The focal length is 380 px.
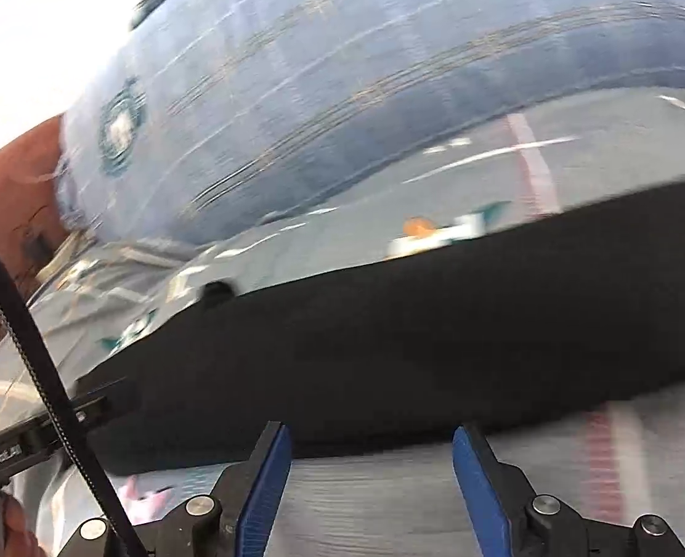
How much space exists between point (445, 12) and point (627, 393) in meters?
0.428

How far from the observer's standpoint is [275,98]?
1.478ft

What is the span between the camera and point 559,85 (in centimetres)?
34.1

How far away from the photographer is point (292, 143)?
1.532ft

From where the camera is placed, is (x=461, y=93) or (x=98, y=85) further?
(x=98, y=85)

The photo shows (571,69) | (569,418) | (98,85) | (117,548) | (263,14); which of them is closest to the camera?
(117,548)

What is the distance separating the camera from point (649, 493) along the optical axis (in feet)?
0.262

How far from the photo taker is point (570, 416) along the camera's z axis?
0.385 ft

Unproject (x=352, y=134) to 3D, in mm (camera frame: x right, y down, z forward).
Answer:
(10, -177, 444)

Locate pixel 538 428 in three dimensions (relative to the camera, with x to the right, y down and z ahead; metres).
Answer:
(0.074, 0.055, 0.121)

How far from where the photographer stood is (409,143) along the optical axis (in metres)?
0.434

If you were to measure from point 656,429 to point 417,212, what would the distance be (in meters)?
0.230

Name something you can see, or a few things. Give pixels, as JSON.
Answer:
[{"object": "black cable", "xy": [13, 317]}]

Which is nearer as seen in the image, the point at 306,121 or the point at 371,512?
the point at 371,512

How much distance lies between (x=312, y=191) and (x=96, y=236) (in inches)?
18.81

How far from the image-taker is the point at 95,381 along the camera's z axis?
0.343 metres

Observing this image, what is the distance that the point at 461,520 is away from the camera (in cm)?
11.0

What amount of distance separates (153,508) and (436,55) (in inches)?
19.69
